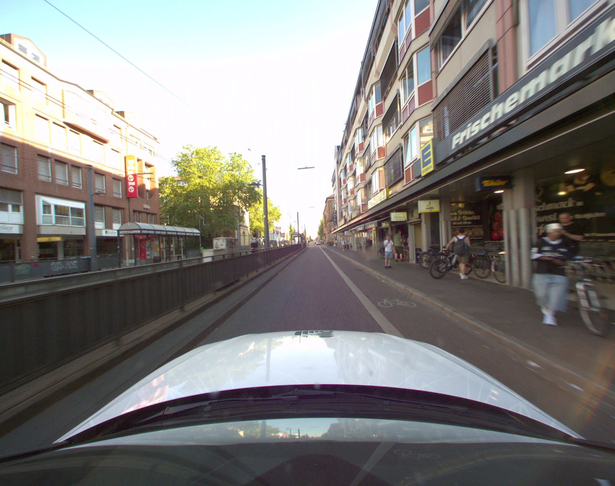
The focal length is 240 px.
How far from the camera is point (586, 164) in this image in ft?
19.1

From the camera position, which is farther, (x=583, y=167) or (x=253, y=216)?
(x=253, y=216)

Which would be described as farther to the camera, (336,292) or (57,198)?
(57,198)

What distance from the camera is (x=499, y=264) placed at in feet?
22.4

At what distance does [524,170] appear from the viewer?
5.79 metres

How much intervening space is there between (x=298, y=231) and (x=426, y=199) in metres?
33.7

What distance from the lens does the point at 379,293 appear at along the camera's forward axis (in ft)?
22.0

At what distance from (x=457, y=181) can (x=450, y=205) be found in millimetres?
4345

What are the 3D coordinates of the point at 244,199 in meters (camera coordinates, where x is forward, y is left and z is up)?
(45.63, 12.14, 8.31)

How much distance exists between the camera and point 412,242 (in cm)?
1289

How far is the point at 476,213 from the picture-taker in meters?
10.9

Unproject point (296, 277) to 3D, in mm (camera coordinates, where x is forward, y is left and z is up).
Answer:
(10096, 478, -1446)

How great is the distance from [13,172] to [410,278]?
28.5 meters

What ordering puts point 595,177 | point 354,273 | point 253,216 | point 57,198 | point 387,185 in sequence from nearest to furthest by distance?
point 595,177 → point 354,273 → point 387,185 → point 57,198 → point 253,216

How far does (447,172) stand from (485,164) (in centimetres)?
128

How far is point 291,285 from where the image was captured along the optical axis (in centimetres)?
825

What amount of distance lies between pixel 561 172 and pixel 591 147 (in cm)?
248

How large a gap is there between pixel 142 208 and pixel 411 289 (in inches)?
1382

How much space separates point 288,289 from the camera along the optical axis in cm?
764

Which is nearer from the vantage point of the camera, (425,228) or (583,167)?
(583,167)

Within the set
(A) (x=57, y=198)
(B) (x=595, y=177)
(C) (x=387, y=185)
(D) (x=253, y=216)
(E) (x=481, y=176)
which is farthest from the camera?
(D) (x=253, y=216)

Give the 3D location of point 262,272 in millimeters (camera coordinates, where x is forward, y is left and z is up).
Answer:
(10301, 1953, -1263)

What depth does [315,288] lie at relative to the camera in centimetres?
760
